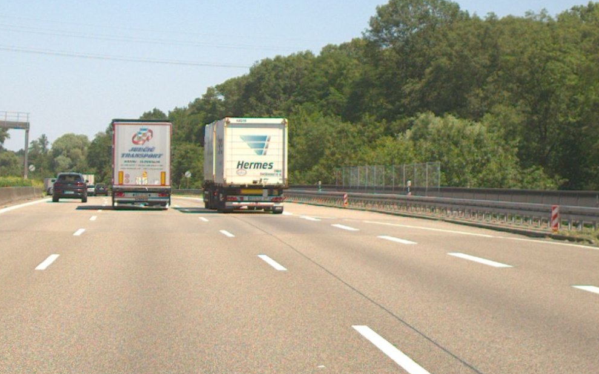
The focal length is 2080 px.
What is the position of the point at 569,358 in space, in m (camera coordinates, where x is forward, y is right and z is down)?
(17.44, 2.24, 1.42)

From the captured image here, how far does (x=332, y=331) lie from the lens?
20096 mm

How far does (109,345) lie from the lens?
59.7 ft

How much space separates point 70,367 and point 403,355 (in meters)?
3.05

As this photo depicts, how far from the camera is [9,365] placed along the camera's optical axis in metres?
16.1

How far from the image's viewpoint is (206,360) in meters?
16.8

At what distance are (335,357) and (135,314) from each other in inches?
203

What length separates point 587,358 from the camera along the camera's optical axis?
17518 millimetres

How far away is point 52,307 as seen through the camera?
914 inches

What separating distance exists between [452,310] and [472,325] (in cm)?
248

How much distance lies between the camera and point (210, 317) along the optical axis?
2162cm

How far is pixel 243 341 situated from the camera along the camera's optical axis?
61.5 ft

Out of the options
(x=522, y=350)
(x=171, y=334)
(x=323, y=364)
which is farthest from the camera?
(x=171, y=334)

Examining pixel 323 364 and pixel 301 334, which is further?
pixel 301 334

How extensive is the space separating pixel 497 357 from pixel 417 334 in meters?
2.49

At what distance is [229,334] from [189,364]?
319 cm

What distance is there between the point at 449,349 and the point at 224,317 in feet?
13.1

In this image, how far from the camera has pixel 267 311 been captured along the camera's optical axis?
22.8 m

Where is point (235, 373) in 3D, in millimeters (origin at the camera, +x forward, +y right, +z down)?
(15840, -492, 1410)

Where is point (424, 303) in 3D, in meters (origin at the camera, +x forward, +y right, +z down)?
(24.58, 1.47, 1.37)

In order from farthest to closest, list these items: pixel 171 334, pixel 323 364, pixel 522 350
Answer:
pixel 171 334 → pixel 522 350 → pixel 323 364

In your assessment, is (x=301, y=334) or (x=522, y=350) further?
(x=301, y=334)
